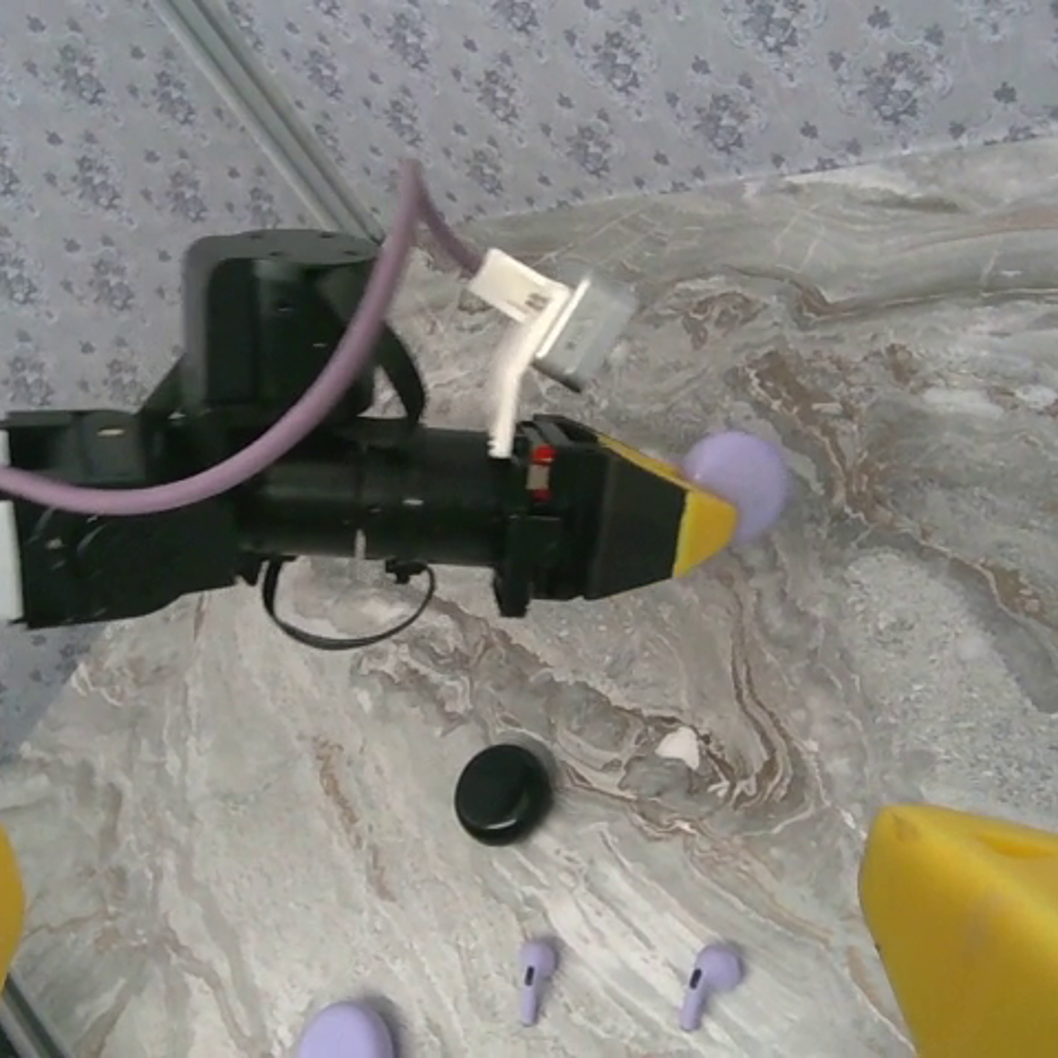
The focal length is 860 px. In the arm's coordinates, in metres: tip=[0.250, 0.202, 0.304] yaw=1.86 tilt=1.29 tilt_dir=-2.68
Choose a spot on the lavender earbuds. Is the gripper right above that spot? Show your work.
Lavender earbuds: at (538, 970)
Spot straight below the gripper: below the image
Offset right in the image ≈ -0.118 m
Offset up in the image ≈ 0.086 m
Image right, in the arm's axes = (cos(yaw), sin(yaw)) = (cos(1.86), sin(1.86)) = (-0.285, 0.958)
Image up, in the arm's axes = (-sin(yaw), cos(yaw)) = (-0.958, -0.285)
Move = offset right · image right + offset up · image up = -0.118 · (-0.285, 0.958) + 0.086 · (-0.958, -0.285) = (-0.049, -0.138) m
Target = tip + move = (0.250, 0.202) + (-0.049, -0.138) = (0.201, 0.064) m
Distance to move = √((-0.049)² + (-0.138)²) = 0.146 m
Lined up (within 0.02 m)? 0.146 ≥ 0.02, so no
